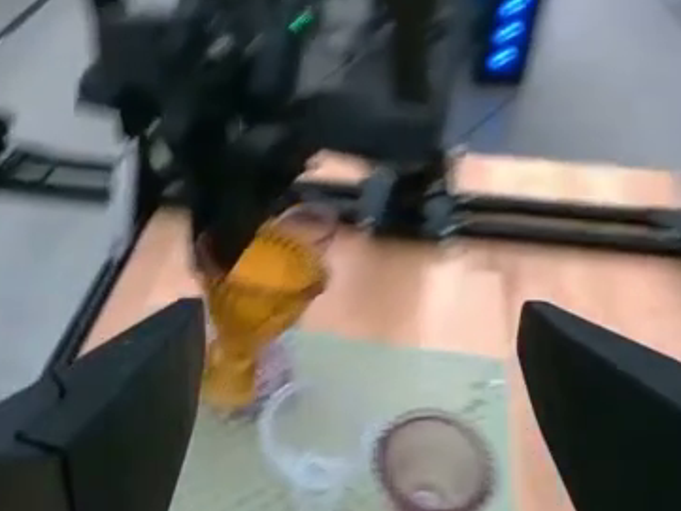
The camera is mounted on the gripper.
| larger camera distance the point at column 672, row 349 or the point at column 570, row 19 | The point at column 570, row 19. |
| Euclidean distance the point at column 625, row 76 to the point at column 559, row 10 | 0.77 m. |
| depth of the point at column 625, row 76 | 2.90 m. |
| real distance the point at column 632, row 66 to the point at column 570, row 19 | 0.55 m. |
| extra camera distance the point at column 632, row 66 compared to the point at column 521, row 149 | 0.53 m. |
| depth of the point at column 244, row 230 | 0.31 m. |
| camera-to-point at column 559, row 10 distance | 3.45 m. |
